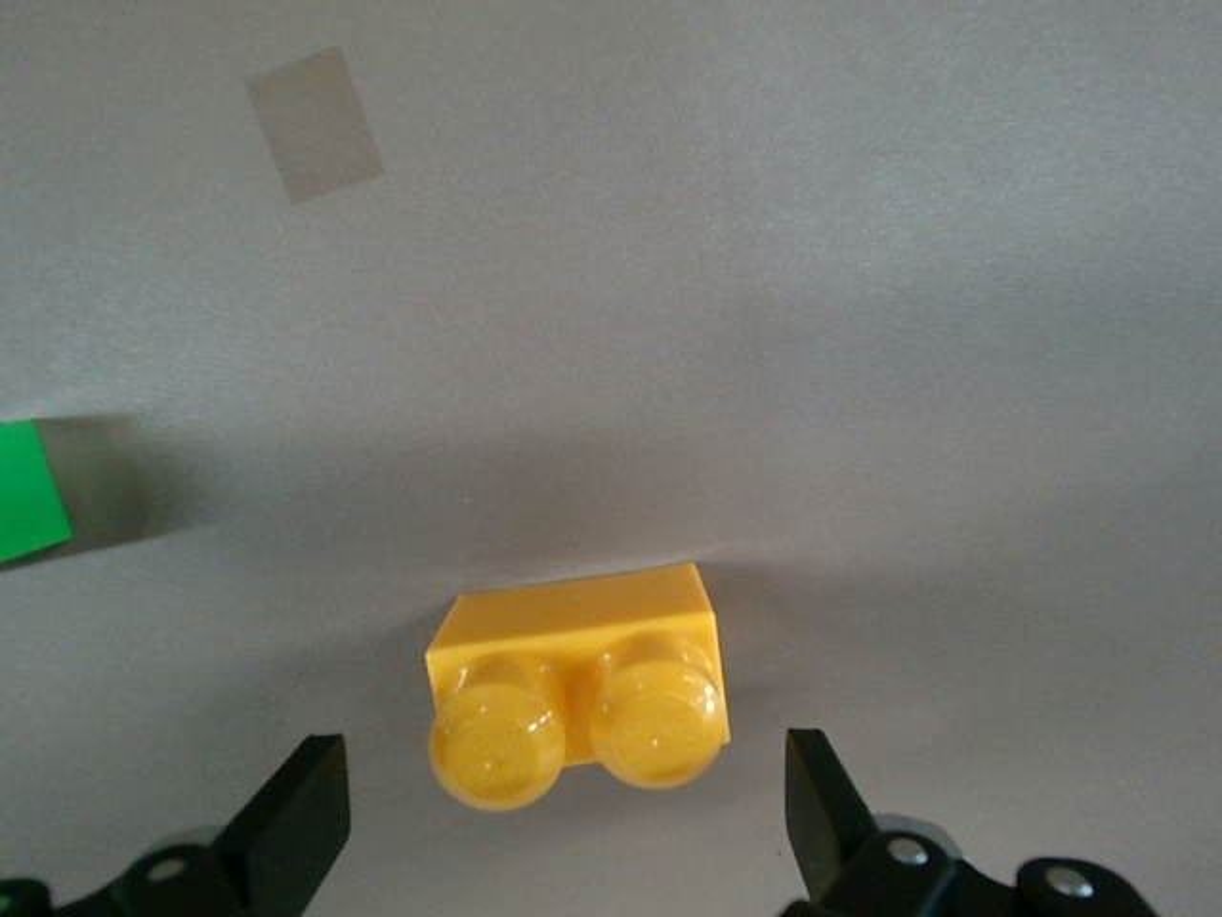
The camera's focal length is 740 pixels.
If a loop walks image rows from top to bottom, which of the green brick located at <35, 524> or the small yellow plastic two-stud block located at <554, 677> does it hit last?
1. the green brick
2. the small yellow plastic two-stud block

2

From the camera's view, which way should the green brick located at <35, 524> not be slid if it is meant to get closer to the small yellow plastic two-stud block located at <554, 677> sideways: right or left?
1. right
2. left

2

Seen from the camera, in which direction would pushing the green brick located at <35, 524> sideways first bring it nearer to the small yellow plastic two-stud block located at <554, 677>: left or right?
1. right
2. left

1

